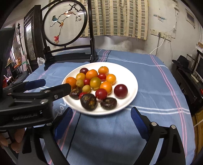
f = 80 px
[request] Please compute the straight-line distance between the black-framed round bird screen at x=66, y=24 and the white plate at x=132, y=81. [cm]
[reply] ~43.2 centimetres.
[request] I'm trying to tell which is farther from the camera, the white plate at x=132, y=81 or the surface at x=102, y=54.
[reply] The surface at x=102, y=54.
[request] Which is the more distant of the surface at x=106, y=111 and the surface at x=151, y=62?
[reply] The surface at x=151, y=62.
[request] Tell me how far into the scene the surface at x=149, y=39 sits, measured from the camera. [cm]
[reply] ~74.4 centimetres.
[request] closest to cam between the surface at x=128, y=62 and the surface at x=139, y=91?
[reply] The surface at x=139, y=91.
